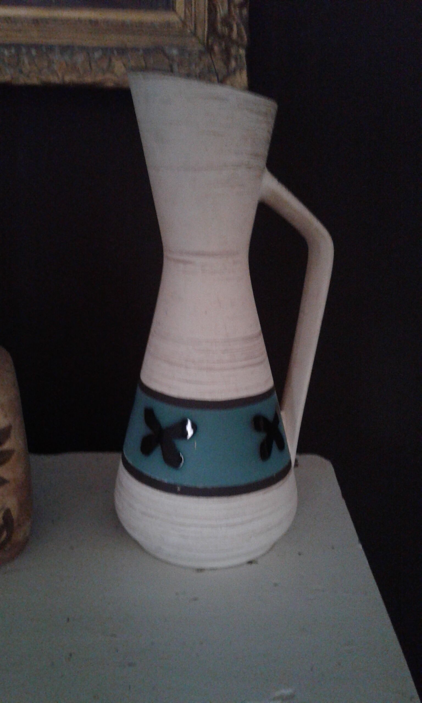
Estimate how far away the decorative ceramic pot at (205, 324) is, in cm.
39.7
